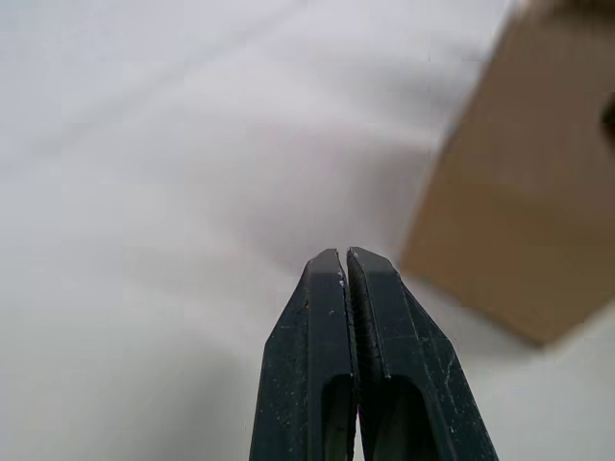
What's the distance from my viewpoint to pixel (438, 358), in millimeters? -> Roughly 61mm.
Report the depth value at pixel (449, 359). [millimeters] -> Close to 62mm.
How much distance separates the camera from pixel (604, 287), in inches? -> Its depth is about 3.7in.
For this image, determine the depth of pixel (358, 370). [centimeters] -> 6.5cm from the camera.
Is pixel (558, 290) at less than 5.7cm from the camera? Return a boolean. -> false
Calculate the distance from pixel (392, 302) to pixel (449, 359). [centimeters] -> They're about 1.3cm apart.
